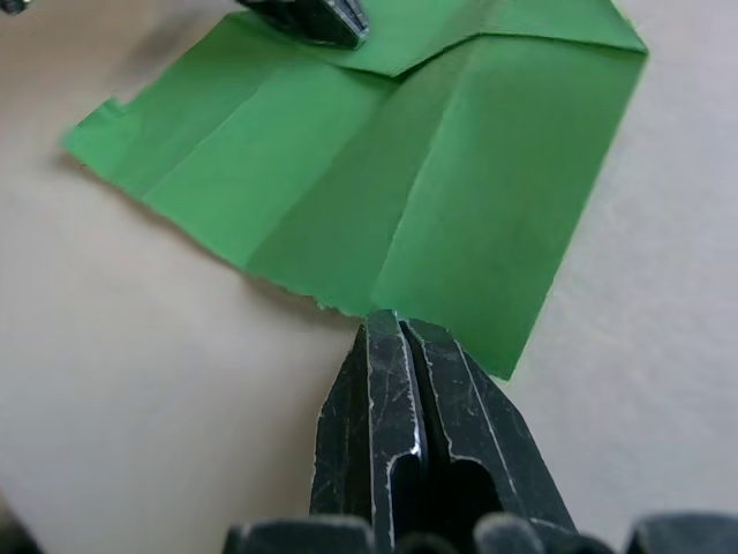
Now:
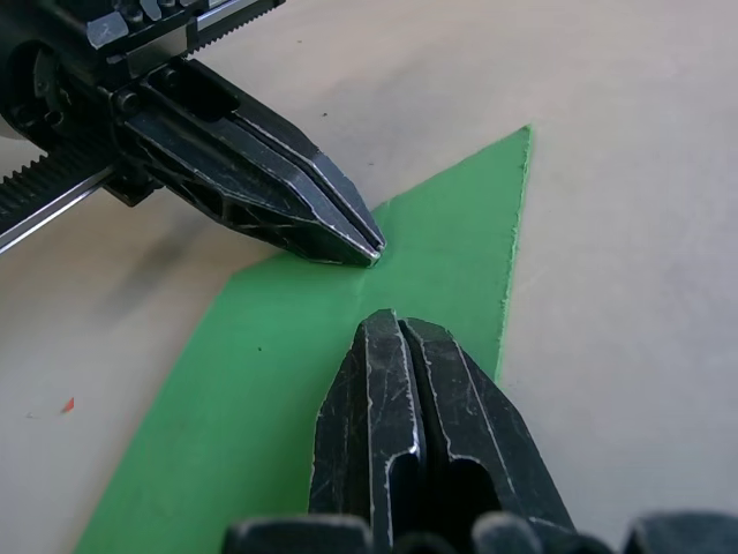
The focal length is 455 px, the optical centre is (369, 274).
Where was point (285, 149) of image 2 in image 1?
out of view
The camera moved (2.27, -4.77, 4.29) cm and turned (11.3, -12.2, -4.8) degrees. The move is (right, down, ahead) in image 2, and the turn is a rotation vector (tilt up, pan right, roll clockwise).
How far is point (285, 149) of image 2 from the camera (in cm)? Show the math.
In image 1: out of view, so can't triangulate
Depth by eye ~ 11.7 cm
